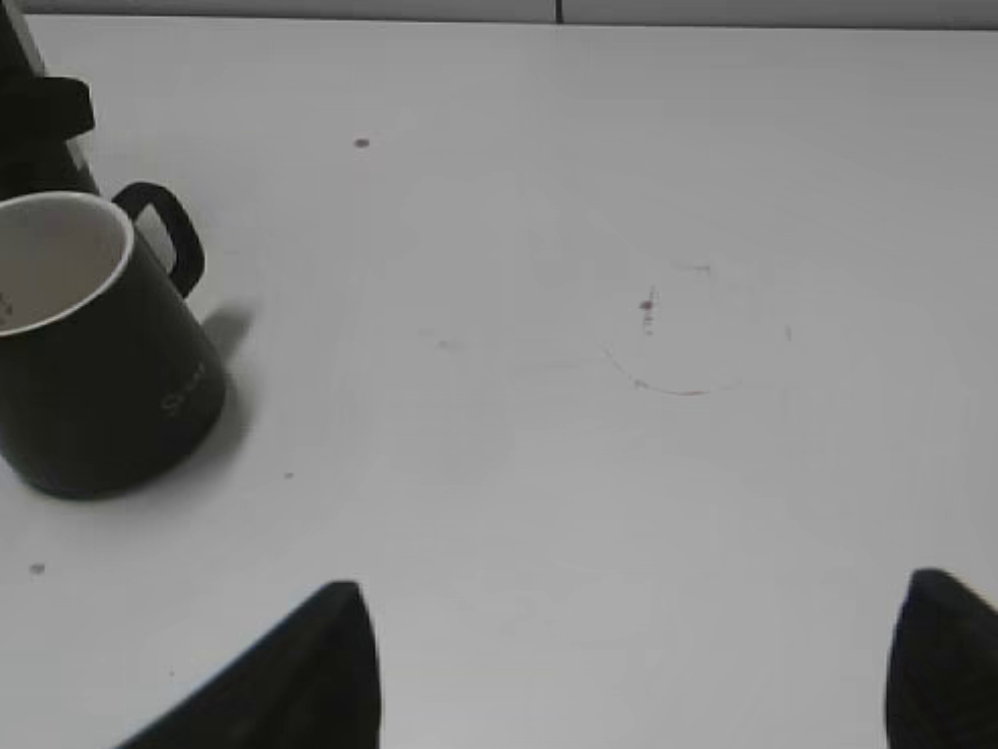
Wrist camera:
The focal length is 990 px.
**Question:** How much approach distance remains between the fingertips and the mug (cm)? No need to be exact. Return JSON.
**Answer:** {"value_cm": 24}

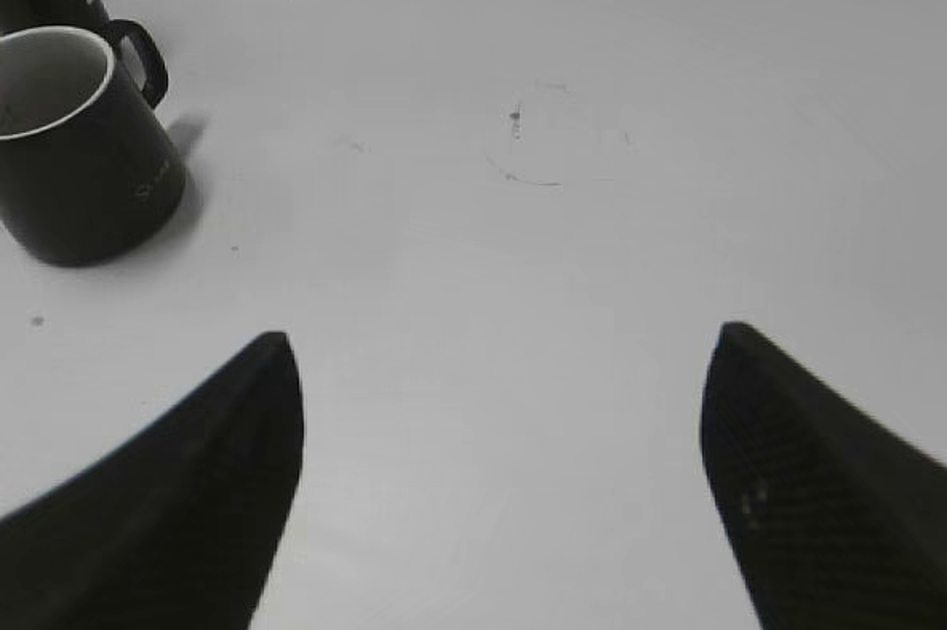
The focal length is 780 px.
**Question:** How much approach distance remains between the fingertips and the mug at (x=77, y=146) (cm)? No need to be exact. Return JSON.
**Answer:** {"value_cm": 24}

